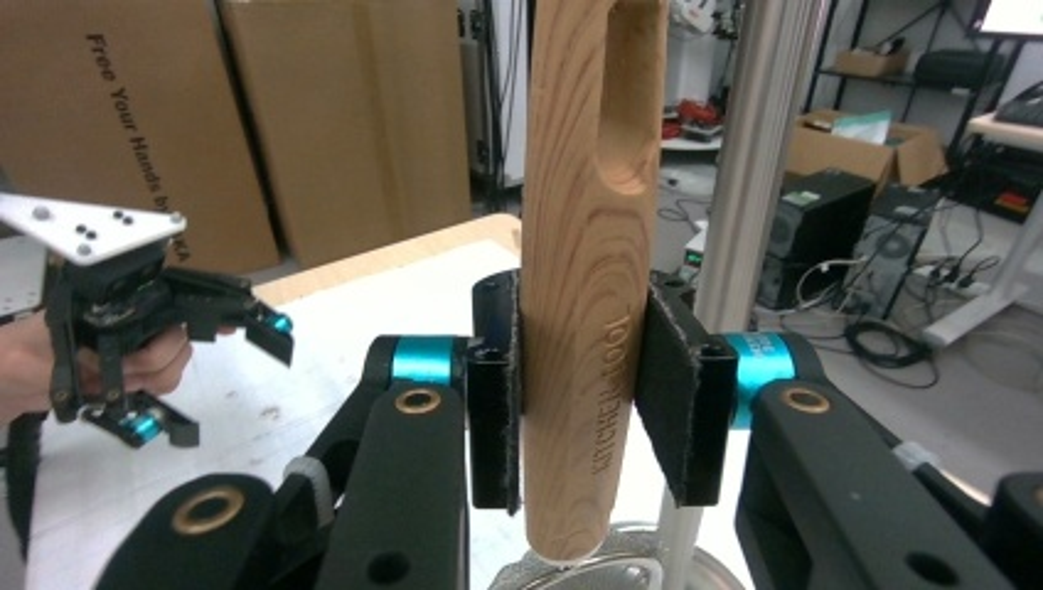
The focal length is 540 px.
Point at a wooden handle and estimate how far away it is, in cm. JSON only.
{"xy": [598, 43], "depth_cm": 7.2}
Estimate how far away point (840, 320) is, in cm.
164.0
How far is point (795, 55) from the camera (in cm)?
14.0
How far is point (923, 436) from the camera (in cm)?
125.6
